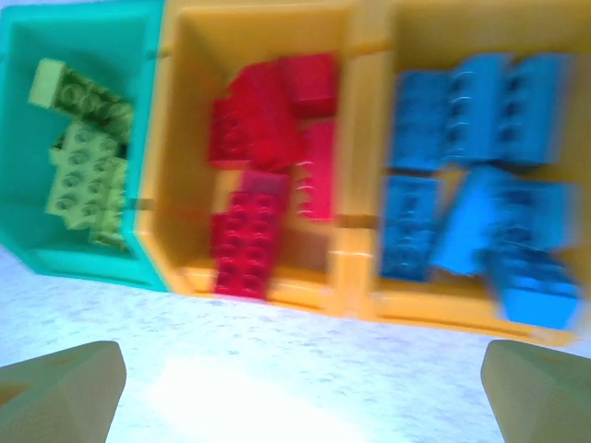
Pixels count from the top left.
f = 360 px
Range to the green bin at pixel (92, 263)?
25.0 cm

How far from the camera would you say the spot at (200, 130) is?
24.5 cm

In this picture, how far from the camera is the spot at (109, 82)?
28.8 cm

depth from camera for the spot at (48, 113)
26.4 cm

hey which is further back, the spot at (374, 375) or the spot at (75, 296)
the spot at (75, 296)

